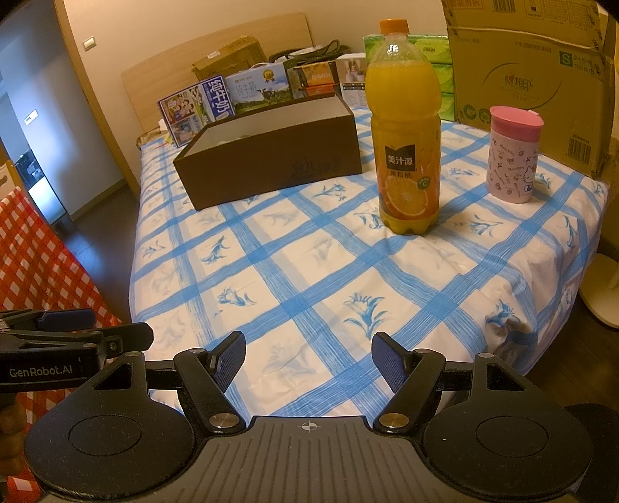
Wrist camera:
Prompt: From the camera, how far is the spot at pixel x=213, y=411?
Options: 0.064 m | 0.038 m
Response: 0.064 m

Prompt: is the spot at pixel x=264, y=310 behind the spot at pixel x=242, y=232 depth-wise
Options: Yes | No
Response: No

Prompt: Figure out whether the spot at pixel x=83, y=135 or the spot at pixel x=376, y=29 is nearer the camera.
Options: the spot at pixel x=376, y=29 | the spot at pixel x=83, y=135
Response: the spot at pixel x=376, y=29

